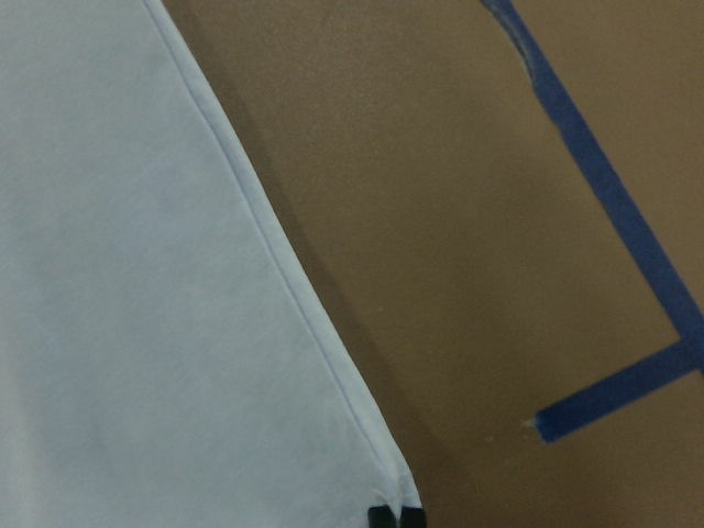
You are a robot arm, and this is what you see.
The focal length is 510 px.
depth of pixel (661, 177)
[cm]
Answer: 17.1 cm
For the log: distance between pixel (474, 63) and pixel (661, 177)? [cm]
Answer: 7.5 cm
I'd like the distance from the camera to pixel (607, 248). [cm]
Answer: 16.8 cm
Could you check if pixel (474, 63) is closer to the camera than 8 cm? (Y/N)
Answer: N
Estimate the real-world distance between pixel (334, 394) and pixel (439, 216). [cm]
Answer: 6.9 cm
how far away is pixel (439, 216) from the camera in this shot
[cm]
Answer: 17.4 cm
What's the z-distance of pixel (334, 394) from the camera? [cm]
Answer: 16.6 cm
